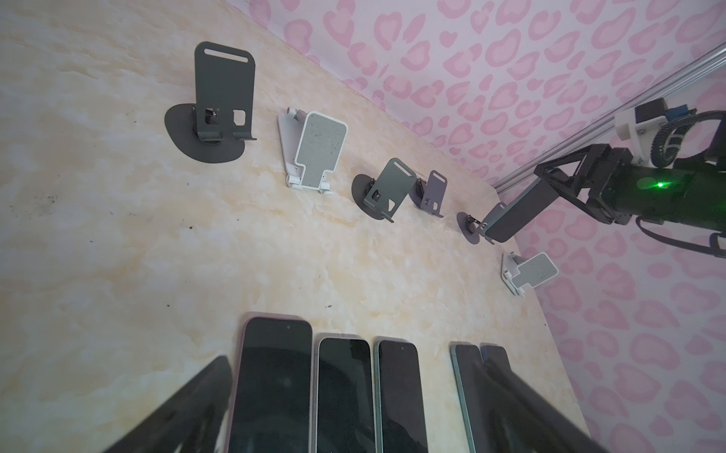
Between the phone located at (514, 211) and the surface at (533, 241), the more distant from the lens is the surface at (533, 241).
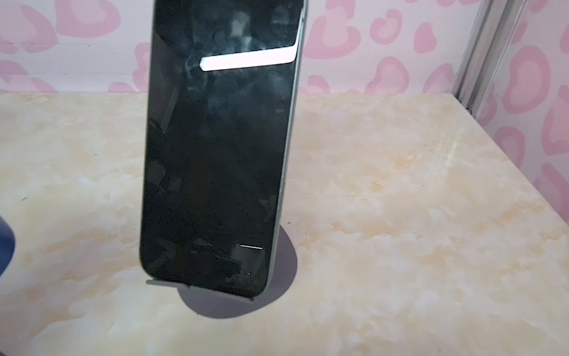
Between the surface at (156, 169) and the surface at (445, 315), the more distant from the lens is the surface at (445, 315).
